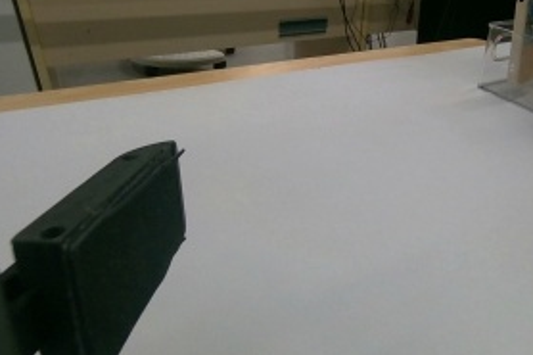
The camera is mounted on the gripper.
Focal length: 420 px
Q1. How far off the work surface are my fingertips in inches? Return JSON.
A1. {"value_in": 4.3}

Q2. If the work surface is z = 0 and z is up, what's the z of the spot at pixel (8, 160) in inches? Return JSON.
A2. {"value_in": 0.0}

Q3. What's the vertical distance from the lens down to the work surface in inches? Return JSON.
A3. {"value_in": 6.6}

